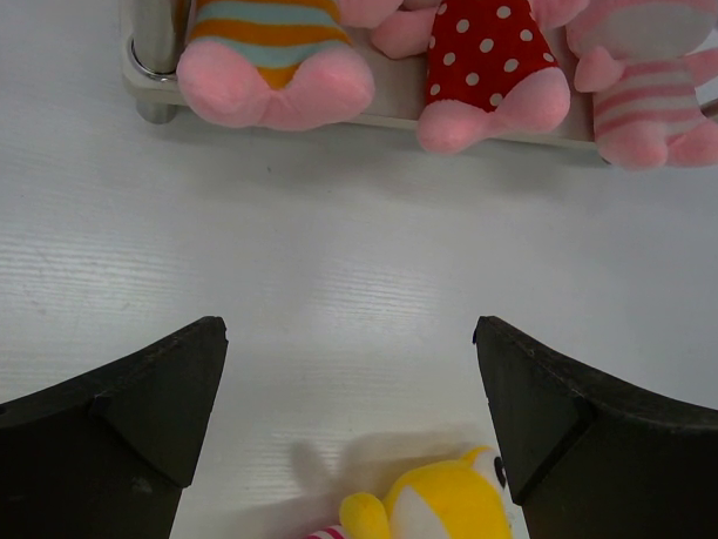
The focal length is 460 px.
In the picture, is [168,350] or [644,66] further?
[644,66]

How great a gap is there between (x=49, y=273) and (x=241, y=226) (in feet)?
0.389

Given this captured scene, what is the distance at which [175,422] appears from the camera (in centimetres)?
11.2

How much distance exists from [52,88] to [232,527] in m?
0.303

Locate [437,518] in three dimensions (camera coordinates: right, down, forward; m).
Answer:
(0.050, 0.159, 0.288)

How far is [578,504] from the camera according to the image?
3.11 inches

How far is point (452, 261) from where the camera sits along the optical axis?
1.314 feet

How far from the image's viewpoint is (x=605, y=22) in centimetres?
34.2

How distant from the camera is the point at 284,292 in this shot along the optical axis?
0.335 metres

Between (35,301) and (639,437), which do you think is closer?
(639,437)

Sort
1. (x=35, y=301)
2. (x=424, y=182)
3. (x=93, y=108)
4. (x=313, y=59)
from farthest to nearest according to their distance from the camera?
(x=424, y=182) > (x=93, y=108) > (x=35, y=301) > (x=313, y=59)

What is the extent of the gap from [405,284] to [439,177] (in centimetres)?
10.2

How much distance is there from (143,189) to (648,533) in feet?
1.032

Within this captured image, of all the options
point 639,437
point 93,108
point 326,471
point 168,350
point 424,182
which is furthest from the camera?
point 424,182

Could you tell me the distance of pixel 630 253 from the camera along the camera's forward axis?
50.3 cm

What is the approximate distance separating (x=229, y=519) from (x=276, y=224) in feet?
0.666

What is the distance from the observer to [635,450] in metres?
0.061

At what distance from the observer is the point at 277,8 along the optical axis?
210 mm

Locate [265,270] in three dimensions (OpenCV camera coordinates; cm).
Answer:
(-6.7, 0.1, 33.1)

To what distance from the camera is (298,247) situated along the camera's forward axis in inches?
13.53

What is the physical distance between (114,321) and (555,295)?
0.382 metres

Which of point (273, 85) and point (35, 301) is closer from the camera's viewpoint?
point (273, 85)

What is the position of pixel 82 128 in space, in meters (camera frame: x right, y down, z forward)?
(-0.175, -0.089, 0.292)
